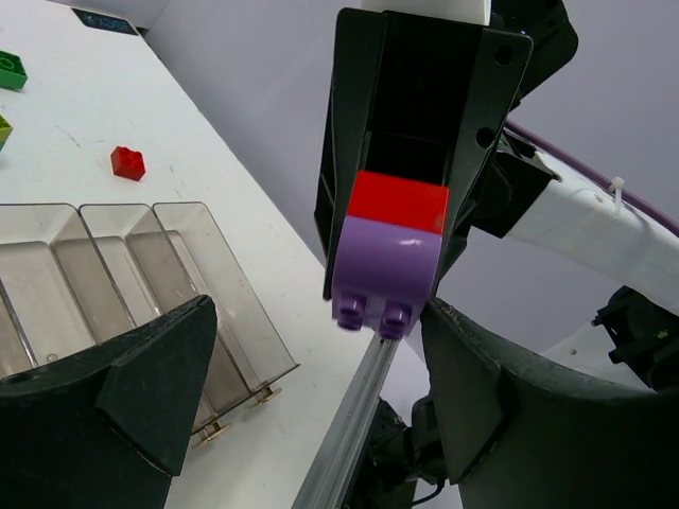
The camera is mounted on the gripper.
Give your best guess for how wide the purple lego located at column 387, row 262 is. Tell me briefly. Something like 3.1 cm.
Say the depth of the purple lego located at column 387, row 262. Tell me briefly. 13.1 cm from the camera.
